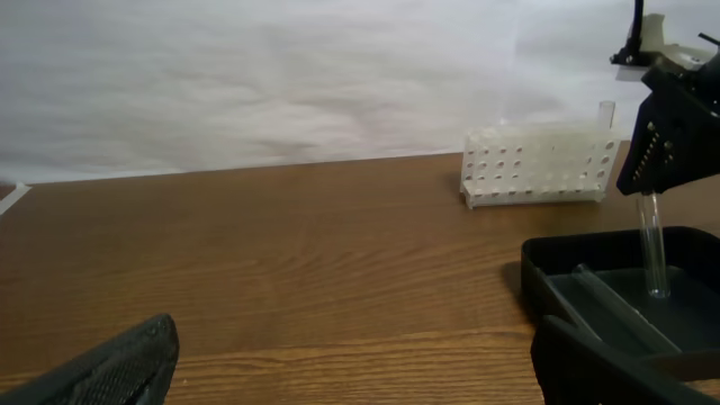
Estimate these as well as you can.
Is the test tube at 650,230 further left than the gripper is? no
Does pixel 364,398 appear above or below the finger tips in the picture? below
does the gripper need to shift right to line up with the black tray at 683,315 yes
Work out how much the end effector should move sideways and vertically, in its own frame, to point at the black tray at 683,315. right by 0.280 m, down by 0.150 m
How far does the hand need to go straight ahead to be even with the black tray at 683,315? 0.173 m
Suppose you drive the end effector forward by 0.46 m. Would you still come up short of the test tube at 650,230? no
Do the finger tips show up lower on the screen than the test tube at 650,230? yes
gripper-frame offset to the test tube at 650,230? right by 0.267 m, down by 0.094 m, forward by 0.223 m
